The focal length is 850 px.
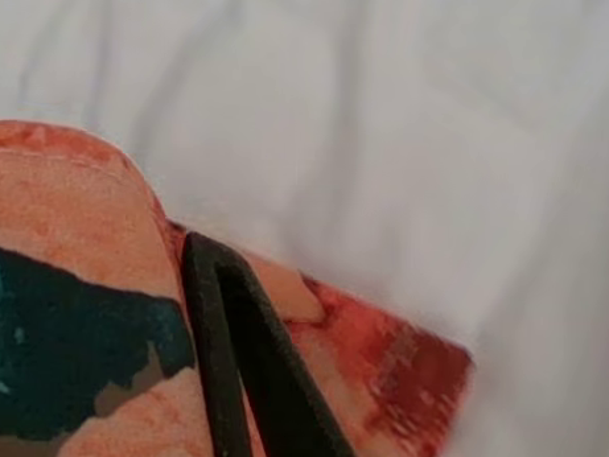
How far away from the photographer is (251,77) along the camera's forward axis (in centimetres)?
28.3

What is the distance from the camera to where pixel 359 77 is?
0.270 m

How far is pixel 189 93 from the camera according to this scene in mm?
289

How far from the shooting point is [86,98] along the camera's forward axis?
0.978 ft

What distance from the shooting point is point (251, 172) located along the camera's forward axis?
27.5 centimetres

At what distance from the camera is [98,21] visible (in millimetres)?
305

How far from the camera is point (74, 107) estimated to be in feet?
0.977

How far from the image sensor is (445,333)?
0.777 feet

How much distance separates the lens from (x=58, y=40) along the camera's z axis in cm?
30.7
